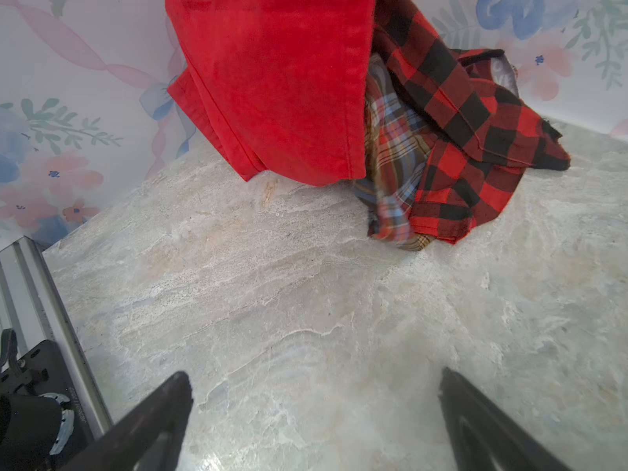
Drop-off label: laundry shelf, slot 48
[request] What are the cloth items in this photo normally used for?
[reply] Most likely wearing as clothes
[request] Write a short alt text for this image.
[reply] A gripper faces a heap of red and checked cloth on a marbled surface.
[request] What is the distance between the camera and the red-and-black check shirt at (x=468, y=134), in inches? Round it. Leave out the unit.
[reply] 13
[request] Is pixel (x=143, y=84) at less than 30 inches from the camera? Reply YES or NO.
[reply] YES
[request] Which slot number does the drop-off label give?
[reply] Slot 48
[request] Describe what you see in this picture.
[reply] Red, plaid and checked fabrics lie in a heap on a pale stone-patterned surface in front of a floral backdrop, with dark gripper fingers at the bottom edge.
